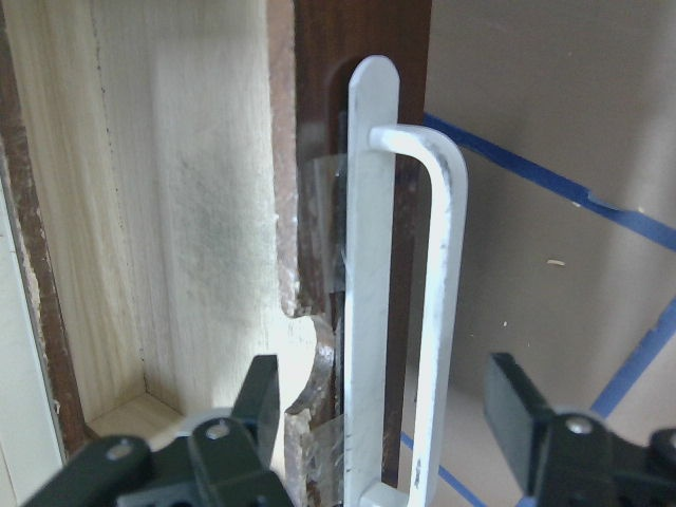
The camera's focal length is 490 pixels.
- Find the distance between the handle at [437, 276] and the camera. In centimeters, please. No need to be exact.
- ~16 centimeters
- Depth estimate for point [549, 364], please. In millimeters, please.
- ~296 millimeters
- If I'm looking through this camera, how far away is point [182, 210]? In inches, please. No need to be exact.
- ~12 inches
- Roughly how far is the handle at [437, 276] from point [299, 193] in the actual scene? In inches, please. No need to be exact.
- ~2 inches
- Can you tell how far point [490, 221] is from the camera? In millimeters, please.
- ~298 millimeters
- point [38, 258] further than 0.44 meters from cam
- No
